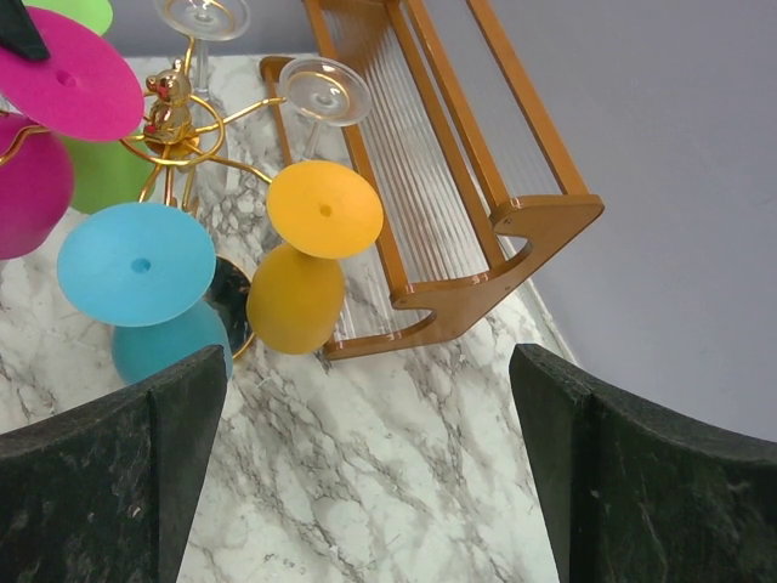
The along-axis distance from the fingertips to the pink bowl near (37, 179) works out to 16 centimeters.
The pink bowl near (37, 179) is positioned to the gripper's left.
